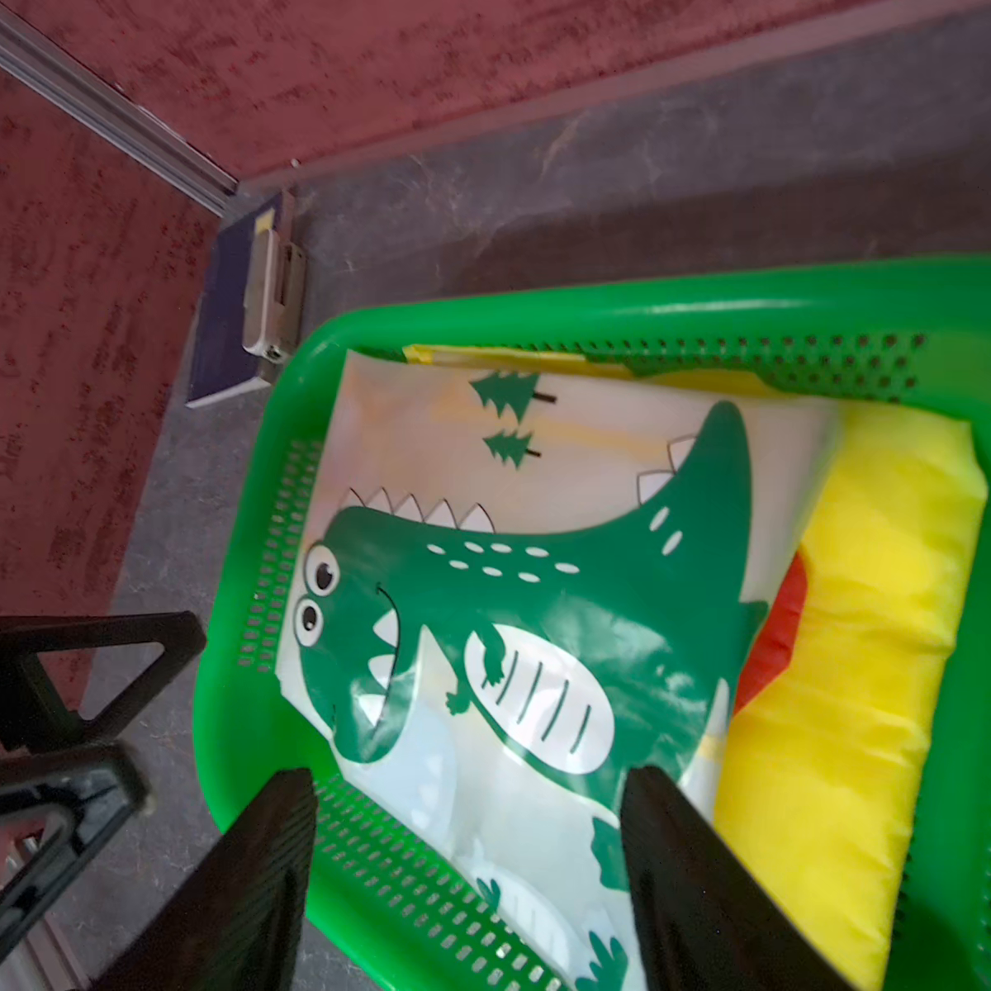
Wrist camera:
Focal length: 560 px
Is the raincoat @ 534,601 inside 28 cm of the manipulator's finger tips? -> Yep.
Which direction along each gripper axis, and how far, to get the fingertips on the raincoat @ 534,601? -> Right 3.0 cm, down 5.2 cm, forward 12.2 cm.
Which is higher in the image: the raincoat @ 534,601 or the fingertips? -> The raincoat @ 534,601.
